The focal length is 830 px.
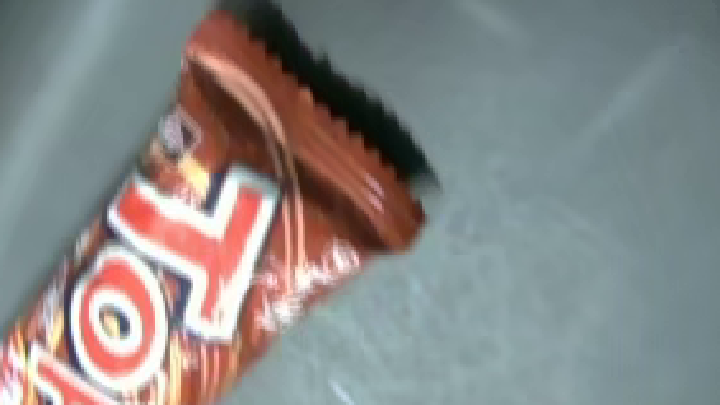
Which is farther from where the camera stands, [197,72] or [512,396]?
[512,396]

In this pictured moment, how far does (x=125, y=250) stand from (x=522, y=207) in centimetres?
7.3

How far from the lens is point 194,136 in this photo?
14.2 centimetres

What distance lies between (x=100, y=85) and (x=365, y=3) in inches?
2.25

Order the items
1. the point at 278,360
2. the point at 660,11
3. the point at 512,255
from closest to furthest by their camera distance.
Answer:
the point at 660,11
the point at 512,255
the point at 278,360

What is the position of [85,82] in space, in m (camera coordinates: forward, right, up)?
(0.164, -0.056, 0.024)

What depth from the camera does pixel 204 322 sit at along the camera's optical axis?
0.152m

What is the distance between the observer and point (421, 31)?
0.144 m

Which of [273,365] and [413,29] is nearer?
[413,29]

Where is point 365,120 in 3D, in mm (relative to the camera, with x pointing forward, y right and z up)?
(151, 1, 15)

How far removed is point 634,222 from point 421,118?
0.133 ft

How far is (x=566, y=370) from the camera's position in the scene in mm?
159

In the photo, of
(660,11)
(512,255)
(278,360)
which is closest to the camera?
(660,11)

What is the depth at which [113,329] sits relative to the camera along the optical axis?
15.9 cm

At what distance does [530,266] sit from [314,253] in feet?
0.131

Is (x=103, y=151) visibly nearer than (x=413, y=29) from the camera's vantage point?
No

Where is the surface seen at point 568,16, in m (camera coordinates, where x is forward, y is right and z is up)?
(0.137, 0.033, 0.030)

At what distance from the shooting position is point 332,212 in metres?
0.143

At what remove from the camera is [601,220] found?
0.482 feet

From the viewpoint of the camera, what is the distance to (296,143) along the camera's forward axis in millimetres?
143

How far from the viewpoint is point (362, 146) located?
145 millimetres

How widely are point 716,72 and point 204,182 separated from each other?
0.085 m
